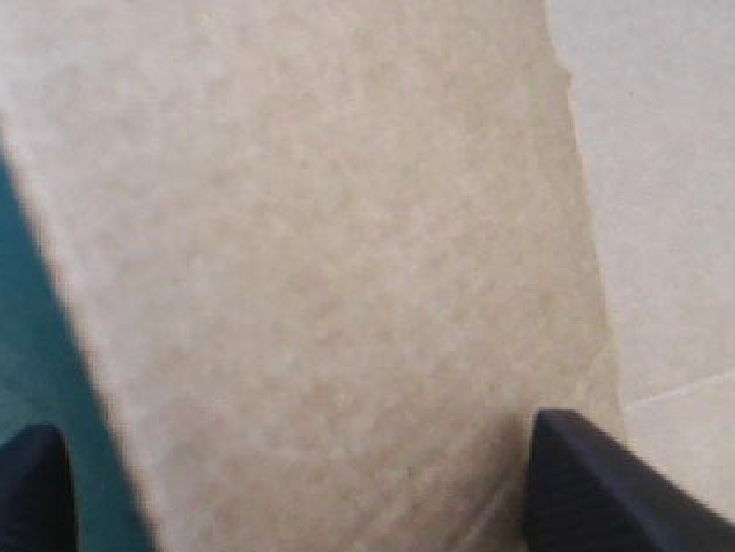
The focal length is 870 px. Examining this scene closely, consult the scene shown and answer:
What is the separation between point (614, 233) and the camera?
0.189 metres

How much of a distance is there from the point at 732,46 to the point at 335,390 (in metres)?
0.132

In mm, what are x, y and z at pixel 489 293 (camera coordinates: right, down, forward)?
(18, 3, 133)

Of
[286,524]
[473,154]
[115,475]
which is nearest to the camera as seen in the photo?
[286,524]

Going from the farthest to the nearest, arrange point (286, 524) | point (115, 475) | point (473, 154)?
point (115, 475)
point (473, 154)
point (286, 524)

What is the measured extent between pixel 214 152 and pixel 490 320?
0.201 feet

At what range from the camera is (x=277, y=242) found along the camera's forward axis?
9.1cm

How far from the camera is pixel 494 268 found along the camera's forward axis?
13.6 cm

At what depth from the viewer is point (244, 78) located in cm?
8.9

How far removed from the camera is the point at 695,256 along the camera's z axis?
19.3cm

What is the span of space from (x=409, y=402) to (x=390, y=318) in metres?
0.011

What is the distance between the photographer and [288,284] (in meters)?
0.092

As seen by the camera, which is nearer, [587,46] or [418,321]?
[418,321]

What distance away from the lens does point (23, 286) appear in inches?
7.08

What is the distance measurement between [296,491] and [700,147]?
0.133 m

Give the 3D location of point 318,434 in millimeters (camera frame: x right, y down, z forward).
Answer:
(-5, 17, 94)

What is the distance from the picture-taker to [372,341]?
0.104m

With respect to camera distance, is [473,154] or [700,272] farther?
[700,272]

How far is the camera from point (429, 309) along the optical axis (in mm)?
116

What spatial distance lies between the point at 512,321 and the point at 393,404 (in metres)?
0.038

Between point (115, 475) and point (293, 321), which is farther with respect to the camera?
point (115, 475)

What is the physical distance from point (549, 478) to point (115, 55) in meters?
0.074

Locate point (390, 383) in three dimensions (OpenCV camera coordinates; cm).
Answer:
(0.3, 1.3, 10.7)
